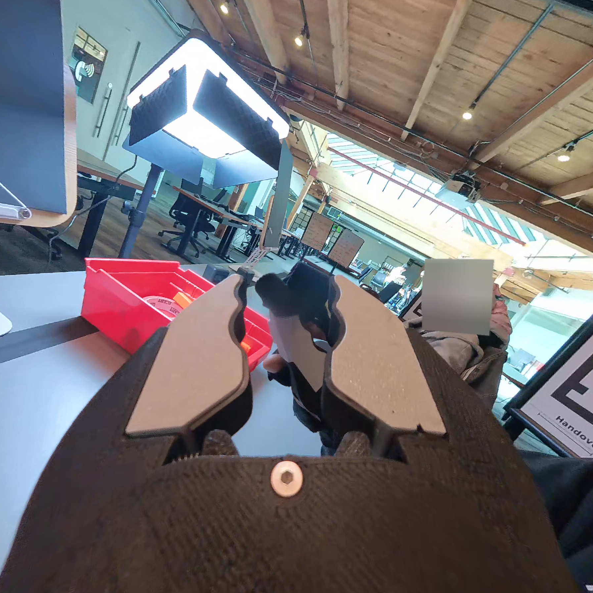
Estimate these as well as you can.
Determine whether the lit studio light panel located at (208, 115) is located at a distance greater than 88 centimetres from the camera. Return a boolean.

False

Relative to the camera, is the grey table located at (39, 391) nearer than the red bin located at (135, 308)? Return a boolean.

True

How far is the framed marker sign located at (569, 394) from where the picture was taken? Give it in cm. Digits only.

59.6

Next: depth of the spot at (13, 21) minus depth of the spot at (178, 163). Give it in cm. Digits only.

-33.7

